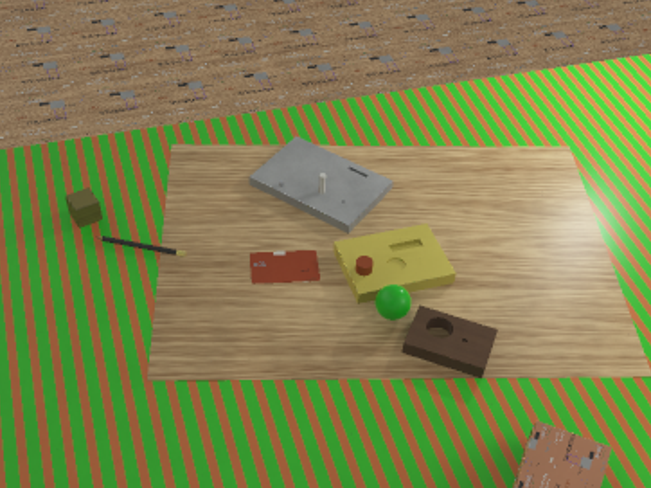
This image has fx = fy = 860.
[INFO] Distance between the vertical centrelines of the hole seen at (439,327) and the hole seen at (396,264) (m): 0.112 metres
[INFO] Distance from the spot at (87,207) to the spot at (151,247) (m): 0.100 metres
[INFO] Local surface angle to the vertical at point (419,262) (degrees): 90 degrees
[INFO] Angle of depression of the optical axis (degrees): 44 degrees
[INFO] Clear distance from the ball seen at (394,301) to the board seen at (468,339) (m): 0.009 metres
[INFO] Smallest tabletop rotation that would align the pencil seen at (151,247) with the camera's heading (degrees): 81 degrees
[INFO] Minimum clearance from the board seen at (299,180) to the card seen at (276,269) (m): 0.052 metres
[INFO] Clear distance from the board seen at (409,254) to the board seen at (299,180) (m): 0.026 metres
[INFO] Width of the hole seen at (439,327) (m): 0.032 metres
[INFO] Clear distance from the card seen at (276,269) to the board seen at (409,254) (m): 0.022 metres
